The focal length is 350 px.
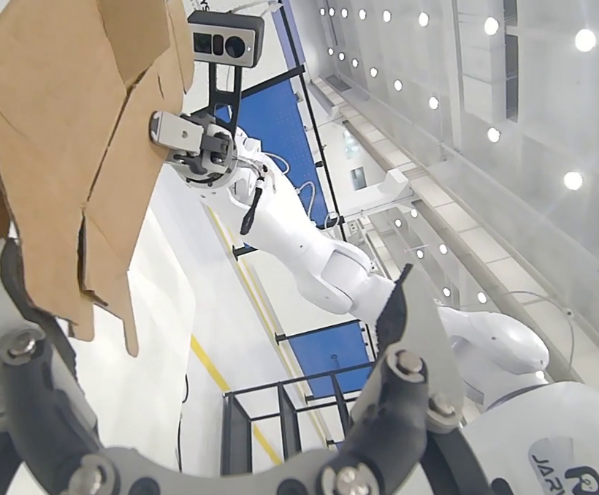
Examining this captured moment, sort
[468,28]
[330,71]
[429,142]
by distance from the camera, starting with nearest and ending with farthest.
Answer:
1. [468,28]
2. [429,142]
3. [330,71]

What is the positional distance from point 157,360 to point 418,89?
614.2 cm

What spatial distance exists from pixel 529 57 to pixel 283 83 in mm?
2809

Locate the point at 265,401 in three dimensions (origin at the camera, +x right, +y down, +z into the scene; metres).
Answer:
(-0.267, 1.244, 2.810)

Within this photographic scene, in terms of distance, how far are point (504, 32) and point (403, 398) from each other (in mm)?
5197

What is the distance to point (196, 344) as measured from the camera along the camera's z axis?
214.0cm

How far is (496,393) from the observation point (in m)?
0.57

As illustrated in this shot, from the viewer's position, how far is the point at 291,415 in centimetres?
215.6

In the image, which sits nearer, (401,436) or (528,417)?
(401,436)

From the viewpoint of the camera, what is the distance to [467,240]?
5.35 m

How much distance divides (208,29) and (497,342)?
1.859ft

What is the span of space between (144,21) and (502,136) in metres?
5.29

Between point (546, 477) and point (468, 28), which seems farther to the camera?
point (468, 28)

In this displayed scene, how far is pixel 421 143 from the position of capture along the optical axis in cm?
609.8

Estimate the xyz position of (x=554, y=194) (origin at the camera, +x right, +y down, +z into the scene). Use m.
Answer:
(2.721, -0.568, 4.278)

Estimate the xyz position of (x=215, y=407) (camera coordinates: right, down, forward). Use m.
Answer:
(-0.513, 1.006, 2.122)

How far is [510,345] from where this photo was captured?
569 millimetres

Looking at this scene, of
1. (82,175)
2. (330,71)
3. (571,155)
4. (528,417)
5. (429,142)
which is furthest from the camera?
(330,71)

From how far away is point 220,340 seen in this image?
2536 mm

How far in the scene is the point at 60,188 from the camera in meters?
0.12

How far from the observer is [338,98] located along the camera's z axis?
21.861ft

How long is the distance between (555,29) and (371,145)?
3005 mm

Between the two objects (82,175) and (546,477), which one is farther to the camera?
(546,477)
